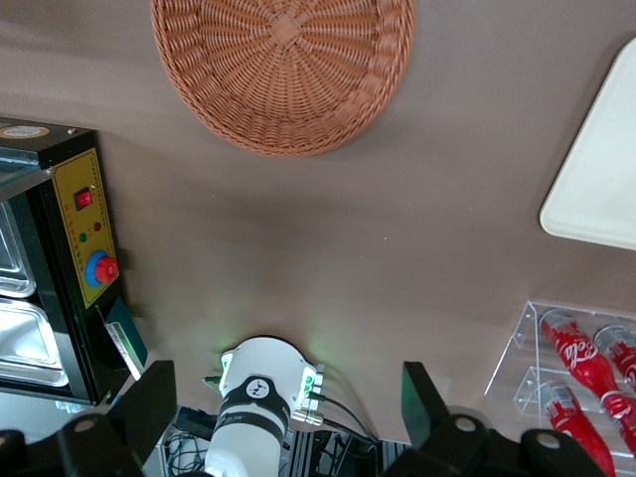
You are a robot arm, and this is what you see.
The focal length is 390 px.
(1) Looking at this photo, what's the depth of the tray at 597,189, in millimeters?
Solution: The camera is 532 mm from the tray at 597,189.
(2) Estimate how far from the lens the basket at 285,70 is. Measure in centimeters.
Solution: I'd say 48.6 cm.
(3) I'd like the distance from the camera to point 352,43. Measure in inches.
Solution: That's 18.3 in.
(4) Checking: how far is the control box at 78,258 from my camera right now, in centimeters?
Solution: Maybe 55.9 cm.
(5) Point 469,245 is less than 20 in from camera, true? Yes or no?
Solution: no
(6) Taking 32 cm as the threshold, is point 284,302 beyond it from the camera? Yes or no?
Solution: yes
